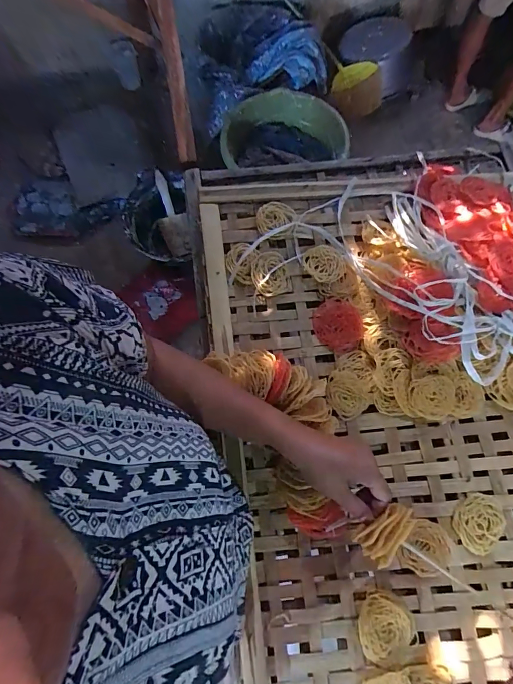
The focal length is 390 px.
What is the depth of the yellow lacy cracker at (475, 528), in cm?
50.1
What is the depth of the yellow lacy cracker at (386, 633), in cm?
46.0
